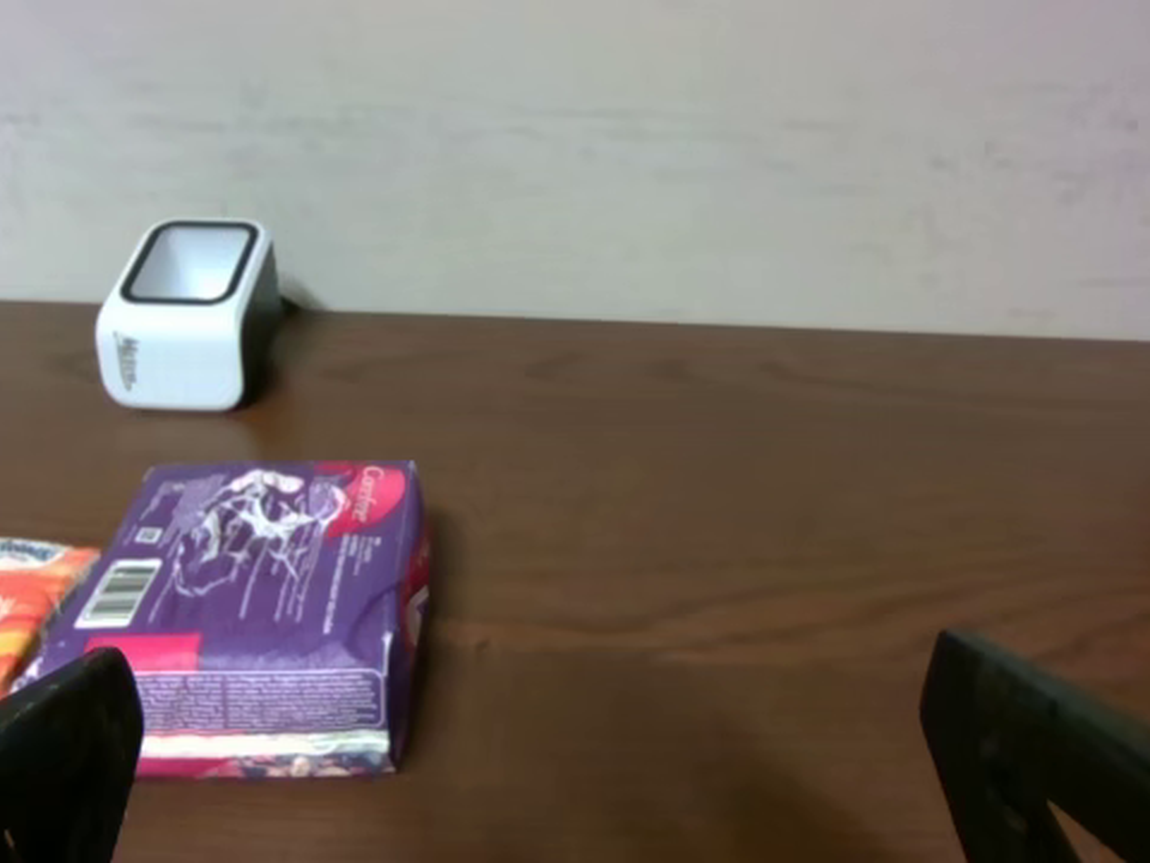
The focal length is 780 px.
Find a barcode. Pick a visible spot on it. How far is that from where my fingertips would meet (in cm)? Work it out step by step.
Where the fingertips would meet: at (516, 714), depth: about 9.5 cm
Barcode: at (111, 607), depth: about 25.8 cm
Ahead = object depth - fingertip depth = 25.8 - 9.5 = 16.3 cm
Right of the fingertips: about -13.6 cm
Down from the fingertips: about 2.5 cm
Total distance = sqrt(ahead^2 + right^2 + down^2) = sqrt(16.3^2 + (-13.6)^2 + 2.5^2) = 21.4 cm
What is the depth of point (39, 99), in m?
0.54
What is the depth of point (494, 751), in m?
0.28
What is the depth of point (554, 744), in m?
0.28
